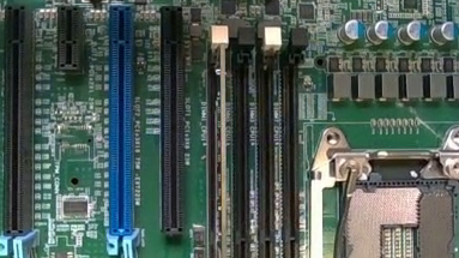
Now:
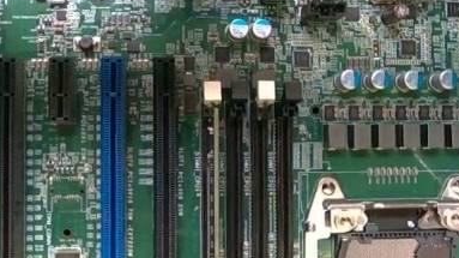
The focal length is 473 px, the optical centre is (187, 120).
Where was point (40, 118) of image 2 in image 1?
[48, 68]
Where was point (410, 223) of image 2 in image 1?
[413, 173]
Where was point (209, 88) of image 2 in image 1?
[216, 32]
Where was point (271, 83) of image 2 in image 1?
[277, 29]
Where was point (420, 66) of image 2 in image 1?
[422, 19]
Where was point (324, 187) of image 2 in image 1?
[328, 138]
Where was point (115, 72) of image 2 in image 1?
[123, 20]
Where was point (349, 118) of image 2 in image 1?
[353, 69]
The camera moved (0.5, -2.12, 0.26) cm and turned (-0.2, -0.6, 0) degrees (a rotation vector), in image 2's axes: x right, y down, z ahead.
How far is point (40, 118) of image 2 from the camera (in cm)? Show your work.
Match in image 1: (48, 68)
Lens distortion: small
Without the rotation = (48, 68) rotated by (0.2, 0.6, 0) degrees = (53, 66)
Shift in y = 66 − 118 = -52 px
Pixels from centre = 66 − 120 = -54 px
Depth = (focal length × move down − pixels from centre × move ahead) ÷ shift = (473 × (-2.12) − (-54) × 0.26) ÷ (-52) = (-1002.76 − (-14.04)) ÷ (-52) = -988.72 ÷ (-52) = 19.0 cm
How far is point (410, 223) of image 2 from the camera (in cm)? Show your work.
Match in image 1: (413, 173)
Lens distortion: small
Without the rotation = (413, 173) rotated by (0.2, 0.6, 0) degrees = (419, 172)
Shift in y = 172 − 223 = -51 px
Pixels from centre = 172 − 120 = 52 px
Depth = (focal length × move down − pixels from centre × move ahead) ÷ shift = (473 × (-2.12) − 52 × 0.26) ÷ (-51) = (-1002.76 − 13.52) ÷ (-51) = -1016.28 ÷ (-51) = 19.9 cm
